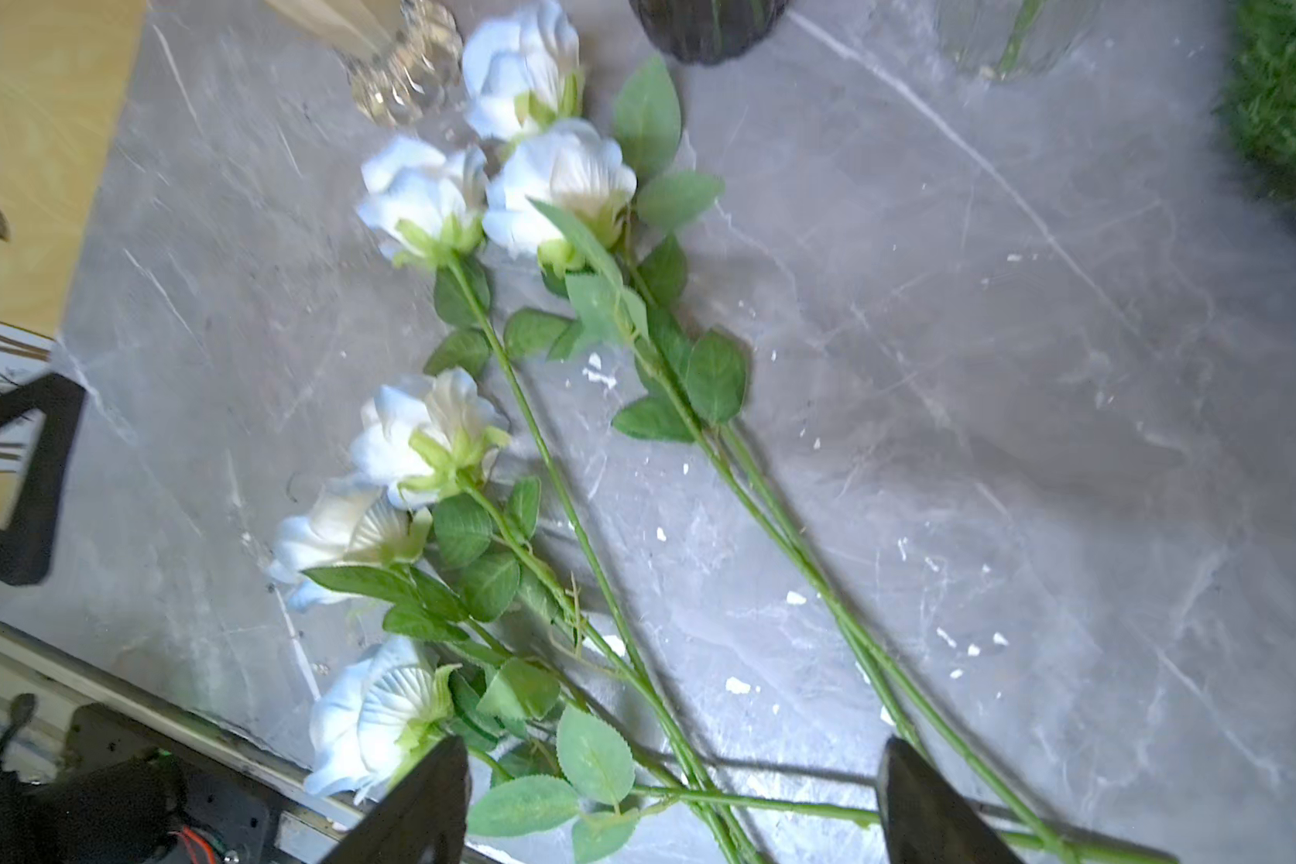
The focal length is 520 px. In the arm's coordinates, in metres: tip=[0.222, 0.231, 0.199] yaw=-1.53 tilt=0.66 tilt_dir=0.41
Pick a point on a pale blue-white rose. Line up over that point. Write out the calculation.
Pale blue-white rose: pixel (521, 53)
Where the gripper would land: (763, 623)
Gap right in the picture ≈ -0.124 m
Gap up in the picture ≈ 0.295 m
Picture right, in the arm's axes = (cos(yaw), sin(yaw)) = (cos(-1.53), sin(-1.53)) = (0.041, -0.999)
Picture up, in the arm's axes = (-sin(yaw), cos(yaw)) = (0.999, 0.041)
Move = gap right × picture right + gap up × picture up = -0.124 × (0.041, -0.999) + 0.295 × (0.999, 0.041) = (0.290, 0.136) m
New position = tip + move = (0.222, 0.231) + (0.290, 0.136) = (0.512, 0.367) m
Length of the move = √(0.290² + 0.136²) = 0.320 m
Lined up already (within 0.02 m)? 0.320 ≥ 0.02, so no
